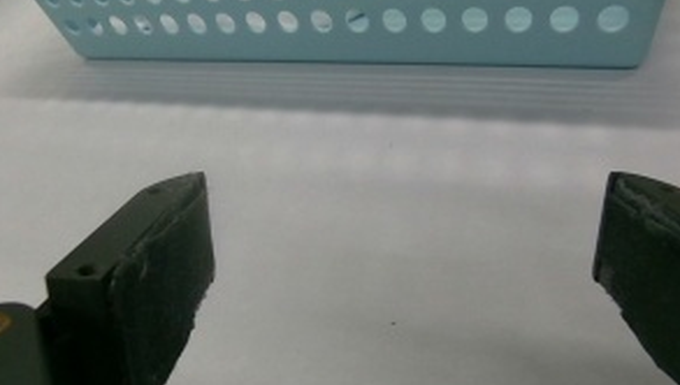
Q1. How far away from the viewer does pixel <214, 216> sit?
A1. 17.3 centimetres.

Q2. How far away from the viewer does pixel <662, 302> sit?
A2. 7.6 centimetres.

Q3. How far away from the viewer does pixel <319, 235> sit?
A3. 15.8 centimetres.

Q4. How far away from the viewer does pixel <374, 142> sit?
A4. 17.9 centimetres.

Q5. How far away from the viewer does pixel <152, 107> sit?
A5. 22.5 centimetres.

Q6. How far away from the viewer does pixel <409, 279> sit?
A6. 14.0 centimetres.

